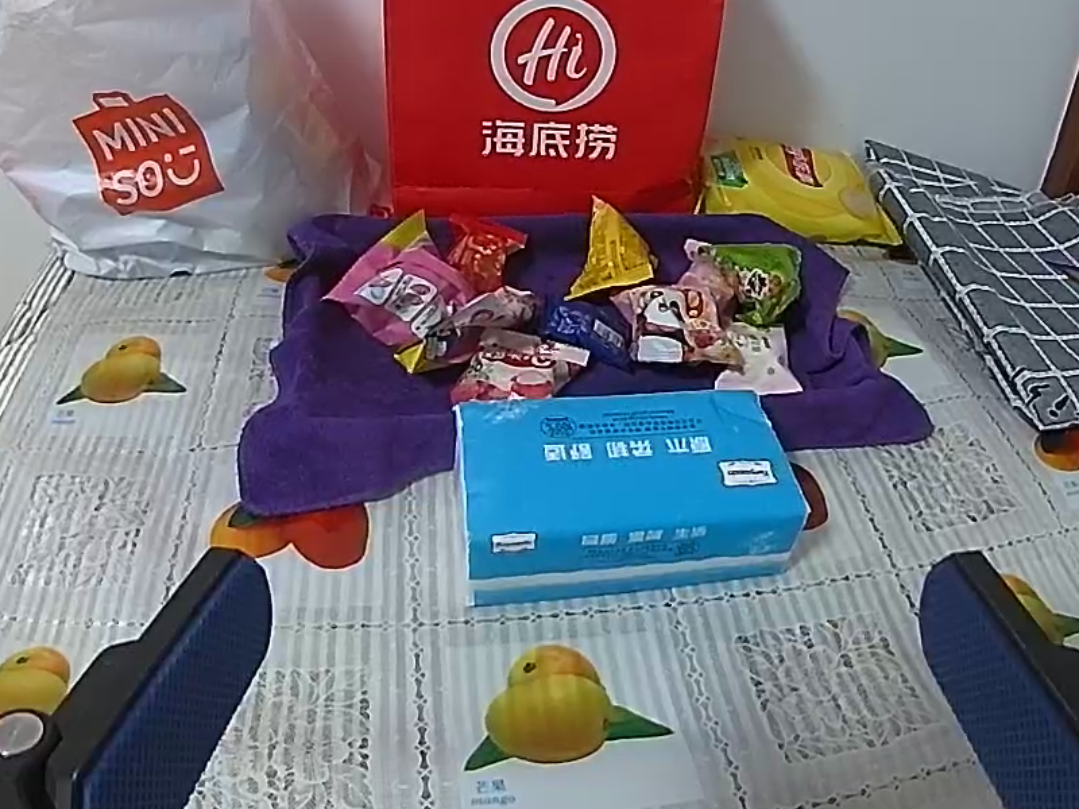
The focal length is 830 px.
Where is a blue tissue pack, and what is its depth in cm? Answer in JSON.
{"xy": [591, 495], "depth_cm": 36.0}
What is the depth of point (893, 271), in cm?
64.5
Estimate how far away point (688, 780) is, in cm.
30.5
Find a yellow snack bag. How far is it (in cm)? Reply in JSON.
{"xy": [808, 190], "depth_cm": 66.8}
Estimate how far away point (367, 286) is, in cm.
46.3
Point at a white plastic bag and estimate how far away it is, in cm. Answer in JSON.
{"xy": [155, 105], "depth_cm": 46.6}
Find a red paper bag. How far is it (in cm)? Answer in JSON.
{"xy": [553, 8], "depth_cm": 52.1}
